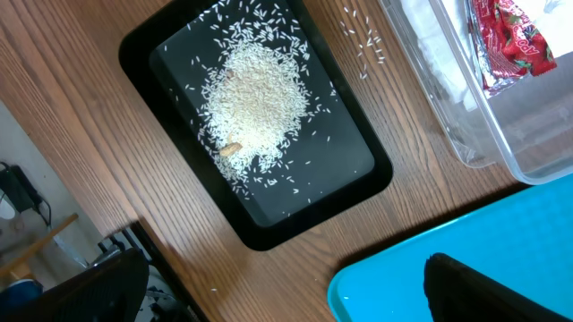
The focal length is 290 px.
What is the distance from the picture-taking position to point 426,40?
28.8cm

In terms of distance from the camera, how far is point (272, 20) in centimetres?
30.9

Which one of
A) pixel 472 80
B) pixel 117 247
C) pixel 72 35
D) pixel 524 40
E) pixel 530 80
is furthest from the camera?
pixel 117 247

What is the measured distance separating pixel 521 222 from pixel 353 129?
23.5 centimetres

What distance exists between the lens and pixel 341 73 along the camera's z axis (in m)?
0.319

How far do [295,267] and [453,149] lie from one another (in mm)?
242

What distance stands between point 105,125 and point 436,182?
405 millimetres

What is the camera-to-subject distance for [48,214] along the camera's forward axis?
53.26 inches

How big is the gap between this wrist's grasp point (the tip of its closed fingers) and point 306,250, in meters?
0.294

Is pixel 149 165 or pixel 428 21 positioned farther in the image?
pixel 149 165

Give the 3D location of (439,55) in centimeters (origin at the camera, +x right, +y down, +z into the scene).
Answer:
(15.1, -10.7, 28.9)

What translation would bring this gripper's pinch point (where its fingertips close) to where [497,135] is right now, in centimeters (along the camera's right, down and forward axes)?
(17.0, -5.6, 13.7)

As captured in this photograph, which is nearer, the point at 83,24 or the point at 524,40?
the point at 524,40

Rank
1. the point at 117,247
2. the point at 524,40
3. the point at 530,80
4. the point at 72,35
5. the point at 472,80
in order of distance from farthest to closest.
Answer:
the point at 117,247, the point at 72,35, the point at 530,80, the point at 524,40, the point at 472,80

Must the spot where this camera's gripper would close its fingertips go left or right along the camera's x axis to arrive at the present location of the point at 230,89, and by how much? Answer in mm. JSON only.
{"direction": "left", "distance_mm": 64}

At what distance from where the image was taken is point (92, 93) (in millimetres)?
342

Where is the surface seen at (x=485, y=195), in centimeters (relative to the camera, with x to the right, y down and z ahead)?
(23.7, 4.0, 34.6)

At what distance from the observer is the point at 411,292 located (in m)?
0.378

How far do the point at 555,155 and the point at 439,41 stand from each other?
19.2 cm

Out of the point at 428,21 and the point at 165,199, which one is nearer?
the point at 428,21

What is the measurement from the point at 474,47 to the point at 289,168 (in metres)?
0.225

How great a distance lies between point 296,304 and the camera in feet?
1.304

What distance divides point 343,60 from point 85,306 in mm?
308

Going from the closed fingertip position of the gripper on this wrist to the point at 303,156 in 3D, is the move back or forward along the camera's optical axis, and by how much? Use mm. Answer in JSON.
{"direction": "forward", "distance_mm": 249}

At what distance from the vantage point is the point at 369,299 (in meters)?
0.384

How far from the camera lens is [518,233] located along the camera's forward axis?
351 millimetres

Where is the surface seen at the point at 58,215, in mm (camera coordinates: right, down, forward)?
(-1079, 248, 1352)
